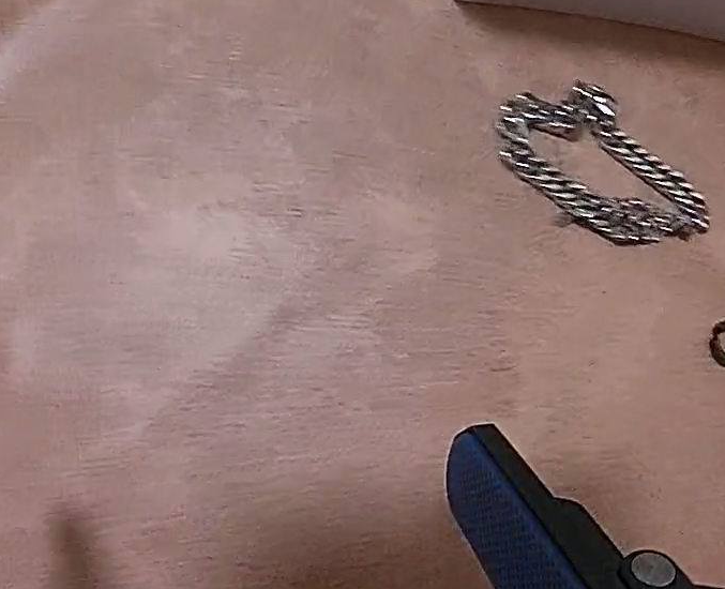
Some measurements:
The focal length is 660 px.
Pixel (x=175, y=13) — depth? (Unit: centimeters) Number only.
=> 19.6
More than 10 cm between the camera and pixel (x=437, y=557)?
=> Yes.
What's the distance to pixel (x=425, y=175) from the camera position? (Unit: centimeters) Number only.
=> 18.9
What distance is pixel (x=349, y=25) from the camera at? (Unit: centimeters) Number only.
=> 19.9
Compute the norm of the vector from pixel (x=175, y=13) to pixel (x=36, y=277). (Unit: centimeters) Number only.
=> 9.8
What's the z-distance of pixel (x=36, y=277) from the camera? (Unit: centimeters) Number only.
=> 17.4
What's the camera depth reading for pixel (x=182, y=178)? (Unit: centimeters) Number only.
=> 18.4
